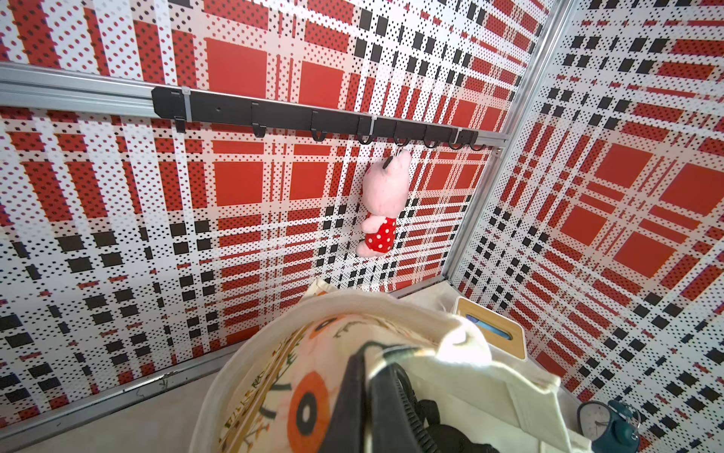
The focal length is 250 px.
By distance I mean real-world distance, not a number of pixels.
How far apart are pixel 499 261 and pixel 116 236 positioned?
887 millimetres

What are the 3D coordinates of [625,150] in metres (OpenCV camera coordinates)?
(0.563, -0.148, 0.549)

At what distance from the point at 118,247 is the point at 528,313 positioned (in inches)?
36.76

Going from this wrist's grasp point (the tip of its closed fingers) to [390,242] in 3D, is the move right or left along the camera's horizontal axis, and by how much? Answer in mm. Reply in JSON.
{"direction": "right", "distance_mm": 50}

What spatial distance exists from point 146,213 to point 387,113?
0.410 meters

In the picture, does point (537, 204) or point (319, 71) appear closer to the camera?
point (319, 71)

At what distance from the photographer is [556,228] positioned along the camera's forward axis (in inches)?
26.31

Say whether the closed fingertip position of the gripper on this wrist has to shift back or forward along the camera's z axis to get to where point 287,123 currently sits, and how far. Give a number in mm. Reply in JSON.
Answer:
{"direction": "forward", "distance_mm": 253}

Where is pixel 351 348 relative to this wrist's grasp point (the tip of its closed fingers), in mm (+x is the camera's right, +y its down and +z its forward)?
(-5, -6, 0)

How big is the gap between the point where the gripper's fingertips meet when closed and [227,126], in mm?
360

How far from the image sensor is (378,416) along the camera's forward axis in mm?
66

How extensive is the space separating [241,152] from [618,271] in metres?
0.815

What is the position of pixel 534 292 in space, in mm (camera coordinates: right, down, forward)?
(484, 182, 726)

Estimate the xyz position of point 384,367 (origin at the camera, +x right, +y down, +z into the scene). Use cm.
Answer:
(0.6, 4.4, 8.4)

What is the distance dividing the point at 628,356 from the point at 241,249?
2.863 feet

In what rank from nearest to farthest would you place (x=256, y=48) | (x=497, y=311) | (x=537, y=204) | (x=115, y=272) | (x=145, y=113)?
1. (x=145, y=113)
2. (x=256, y=48)
3. (x=115, y=272)
4. (x=537, y=204)
5. (x=497, y=311)

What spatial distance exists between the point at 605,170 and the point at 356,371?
0.758 meters

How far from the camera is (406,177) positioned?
0.468 m

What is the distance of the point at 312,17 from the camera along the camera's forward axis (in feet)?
1.099

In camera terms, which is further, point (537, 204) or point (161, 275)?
point (537, 204)

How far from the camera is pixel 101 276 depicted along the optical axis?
35.7cm

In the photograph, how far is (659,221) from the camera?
52.2 centimetres

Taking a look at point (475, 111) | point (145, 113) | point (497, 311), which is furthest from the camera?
point (497, 311)

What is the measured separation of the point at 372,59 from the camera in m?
0.410

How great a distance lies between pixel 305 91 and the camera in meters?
0.378

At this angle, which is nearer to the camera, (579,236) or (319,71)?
(319,71)

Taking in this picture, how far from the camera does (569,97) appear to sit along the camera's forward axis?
617 millimetres
